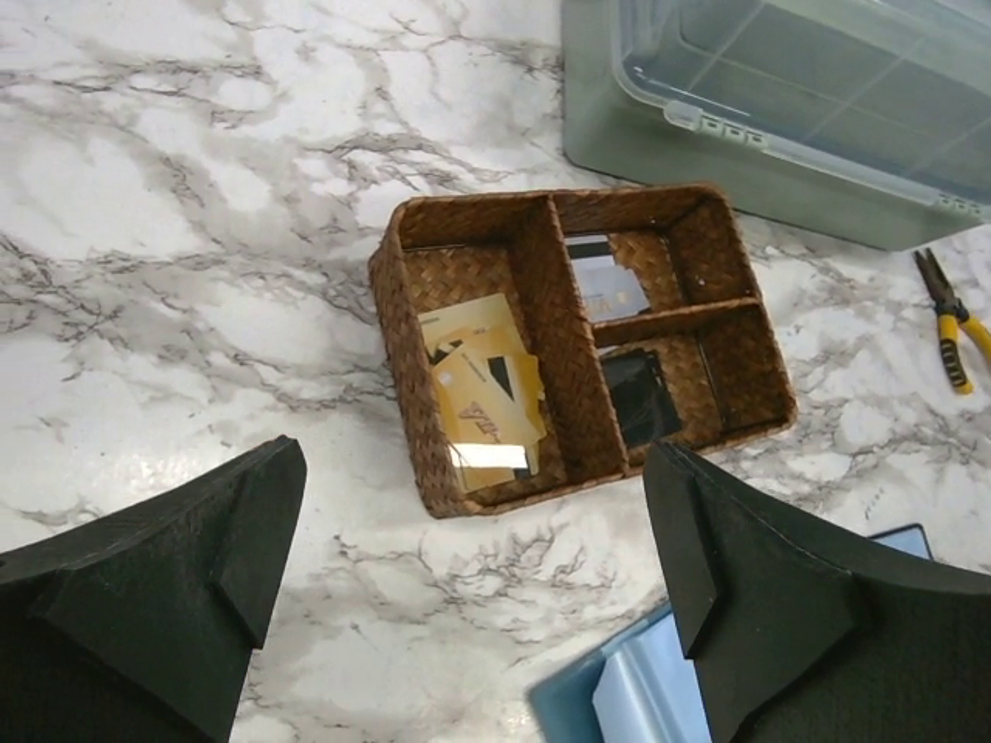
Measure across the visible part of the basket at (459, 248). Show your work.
Actual span ~ 19.2 cm
Edges: (535, 192), (616, 478)
Span in pixels = sqrt((616 - 535)**2 + (478 - 192)**2) = 297 px
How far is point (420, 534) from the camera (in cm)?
39.3
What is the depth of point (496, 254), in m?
0.461
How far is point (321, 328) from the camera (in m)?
0.401
